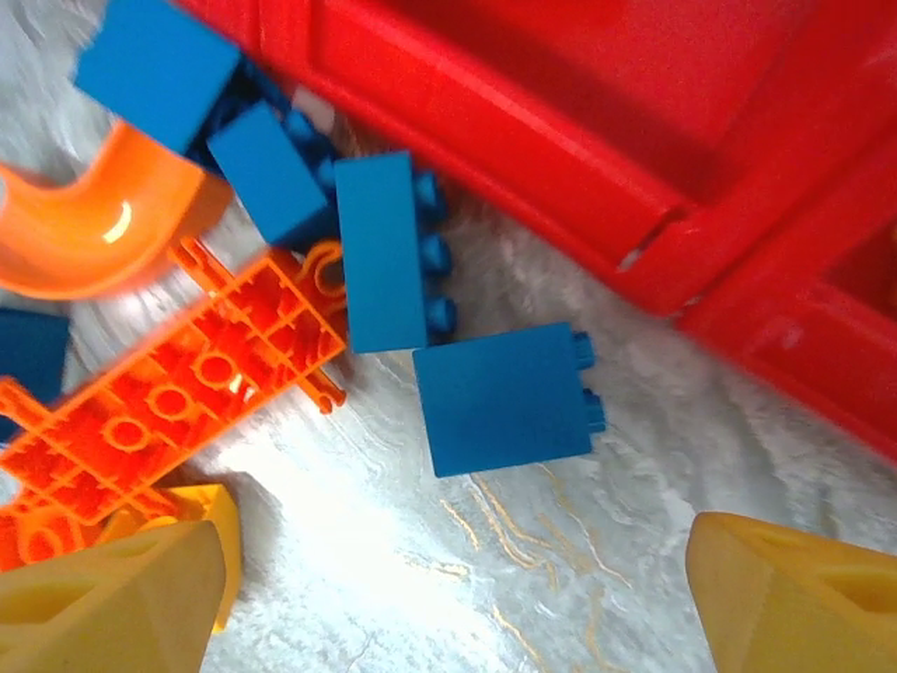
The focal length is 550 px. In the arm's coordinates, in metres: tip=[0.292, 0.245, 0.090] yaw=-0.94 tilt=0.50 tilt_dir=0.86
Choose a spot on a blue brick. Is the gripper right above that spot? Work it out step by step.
Blue brick: pixel (505, 400)
Where the gripper would land: (484, 467)
Offset right in the image ≈ 0.007 m
Offset up in the image ≈ 0.022 m
Image right, in the arm's axes = (cos(yaw), sin(yaw)) = (cos(-0.94), sin(-0.94)) = (0.590, -0.808)
Image up, in the arm's axes = (-sin(yaw), cos(yaw)) = (0.808, 0.590)
Move = offset right × image right + offset up × image up = 0.007 × (0.590, -0.808) + 0.022 × (0.808, 0.590) = (0.022, 0.007) m
New position = tip + move = (0.292, 0.245) + (0.022, 0.007) = (0.314, 0.252) m
Length of the move = √(0.022² + 0.007²) = 0.023 m
Lined up (within 0.02 m)? 0.023 ≥ 0.02, so no
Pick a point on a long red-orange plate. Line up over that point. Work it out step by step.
Long red-orange plate: pixel (168, 407)
Where the gripper would land: (484, 467)
Offset right in the image ≈ -0.084 m
Offset up in the image ≈ 0.021 m
Image right, in the arm's axes = (cos(yaw), sin(yaw)) = (cos(-0.94), sin(-0.94)) = (0.590, -0.808)
Image up, in the arm's axes = (-sin(yaw), cos(yaw)) = (0.808, 0.590)
Move = offset right × image right + offset up × image up = -0.084 × (0.590, -0.808) + 0.021 × (0.808, 0.590) = (-0.033, 0.080) m
New position = tip + move = (0.292, 0.245) + (-0.033, 0.080) = (0.259, 0.325) m
Length of the move = √((-0.033)² + 0.080²) = 0.087 m
Lined up to begin with (within 0.02 m)? 0.087 ≥ 0.02, so no
